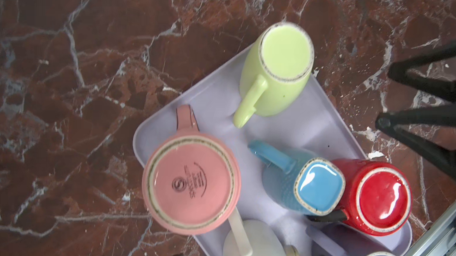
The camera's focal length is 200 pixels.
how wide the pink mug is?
About 0.083 m.

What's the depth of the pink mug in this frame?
About 0.176 m.

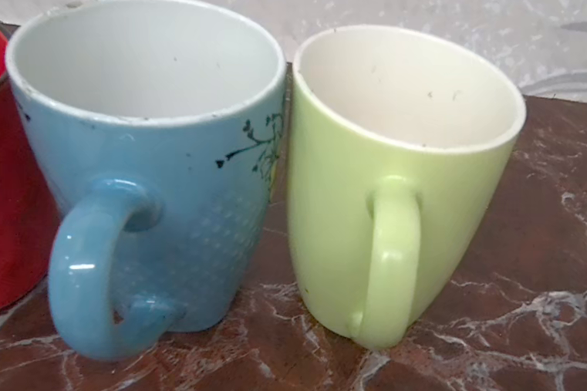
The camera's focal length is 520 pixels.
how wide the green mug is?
About 0.072 m.

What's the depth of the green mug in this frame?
About 0.158 m.

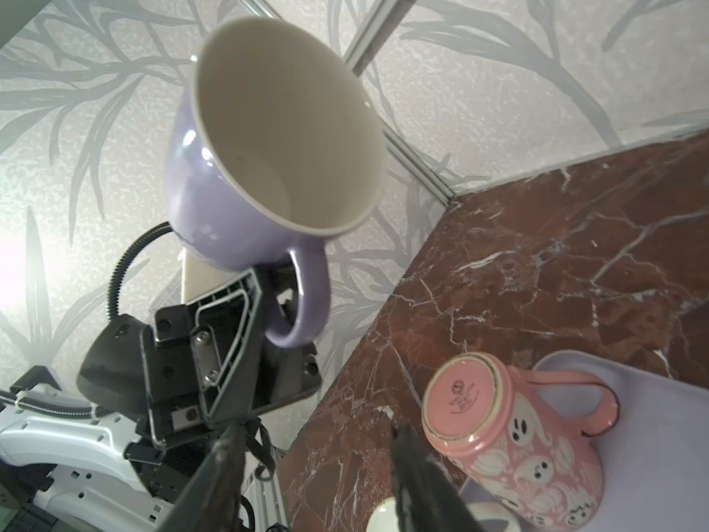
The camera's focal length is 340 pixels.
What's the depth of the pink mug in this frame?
About 0.239 m.

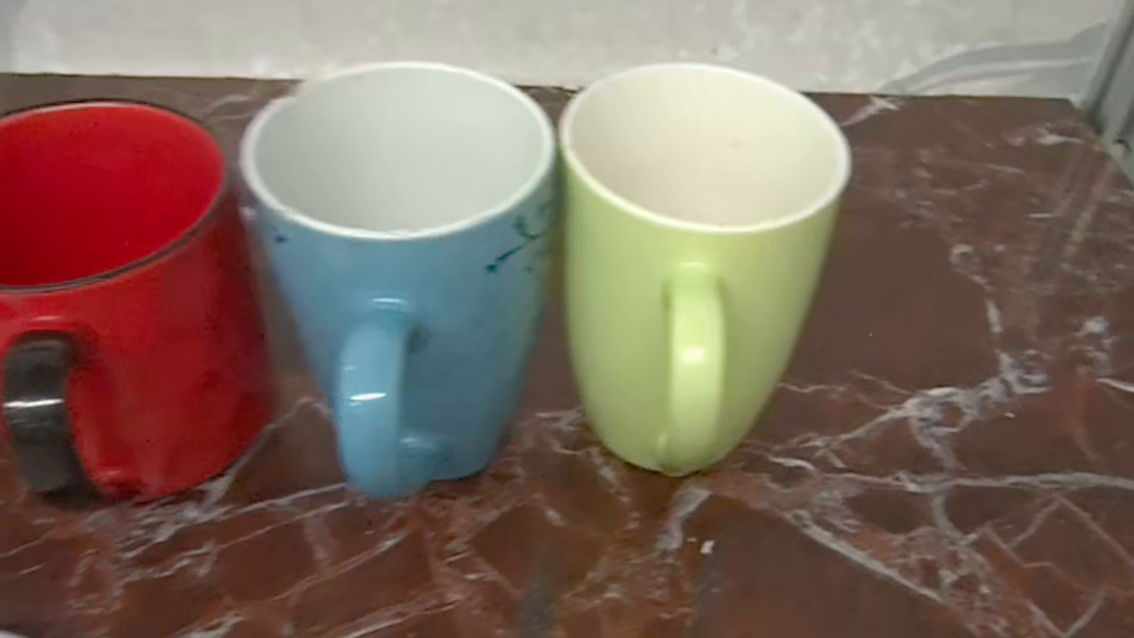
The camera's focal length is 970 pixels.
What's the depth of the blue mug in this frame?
About 0.238 m.

